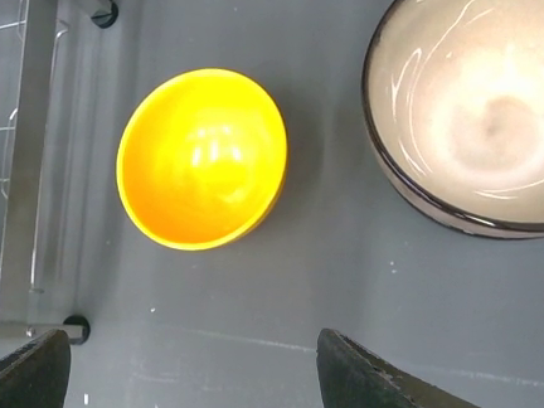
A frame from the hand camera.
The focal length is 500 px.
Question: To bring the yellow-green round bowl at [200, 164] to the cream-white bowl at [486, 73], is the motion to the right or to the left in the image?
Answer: Right

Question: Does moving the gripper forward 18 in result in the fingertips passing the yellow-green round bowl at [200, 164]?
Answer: Yes

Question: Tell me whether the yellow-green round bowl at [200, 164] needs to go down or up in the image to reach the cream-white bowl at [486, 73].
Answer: Up

